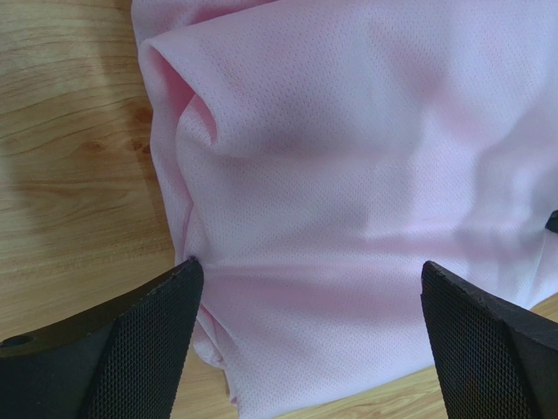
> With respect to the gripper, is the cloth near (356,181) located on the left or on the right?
right
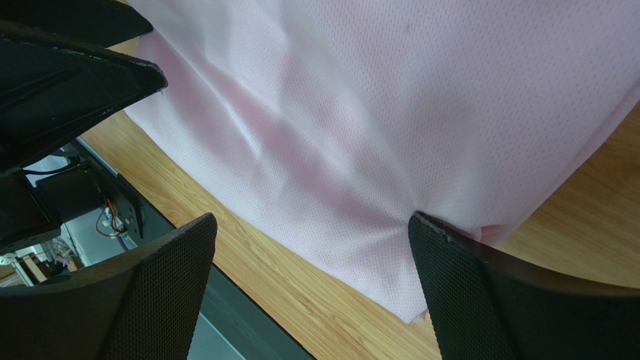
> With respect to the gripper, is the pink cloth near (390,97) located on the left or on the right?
right
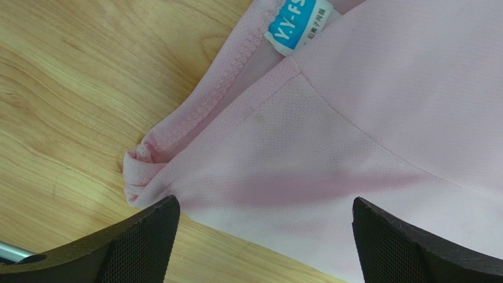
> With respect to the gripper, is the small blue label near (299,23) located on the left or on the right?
right
